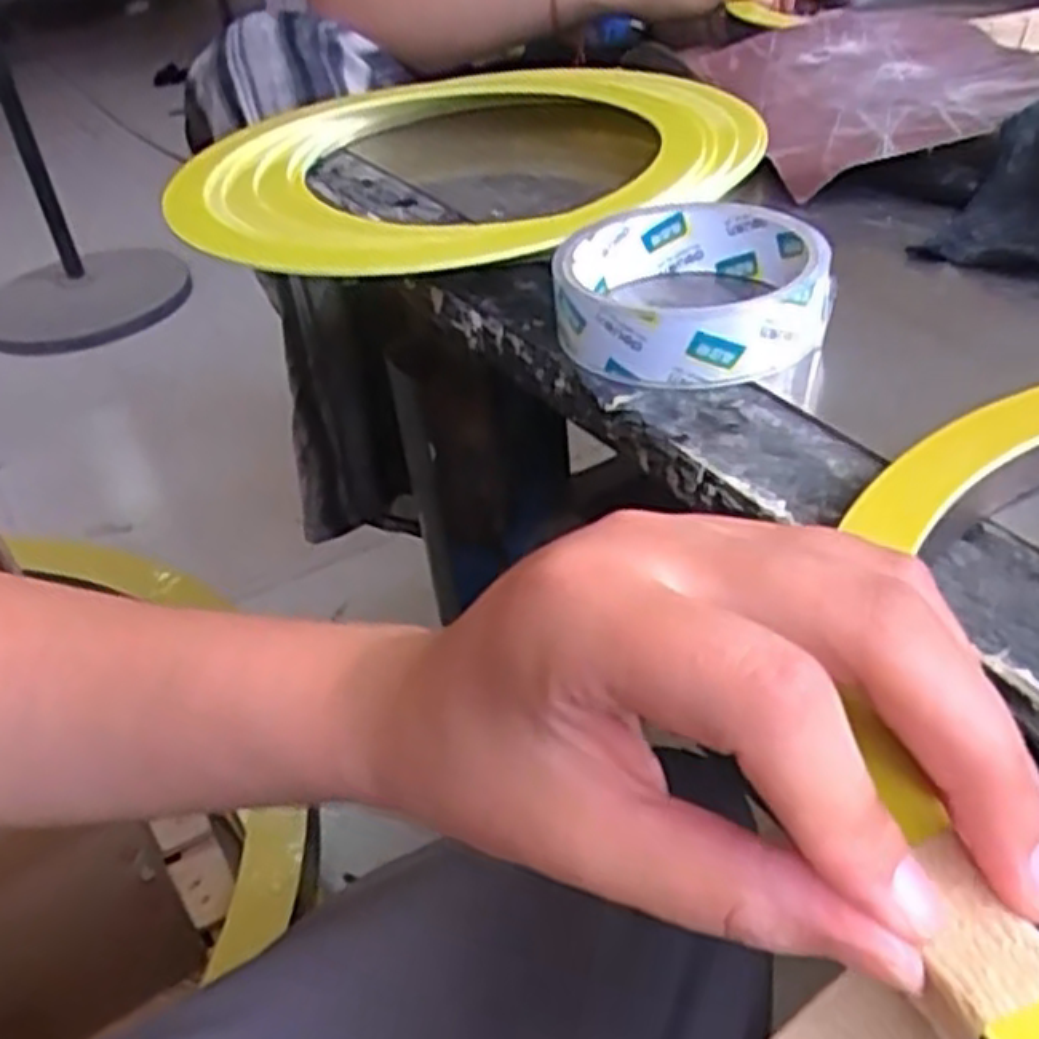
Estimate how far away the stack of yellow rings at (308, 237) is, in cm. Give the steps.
Edge pixels: (162, 218), (762, 119)
Actual size ≈ 26.6 cm
Size in the image = √((762 − 162)² + (218 − 119)²) = 608 px
Focal length ≈ 1060 px
Distance = focal length × actual size ÷ size in the image = 1060 × 26.6 ÷ 608 = 46.4 cm
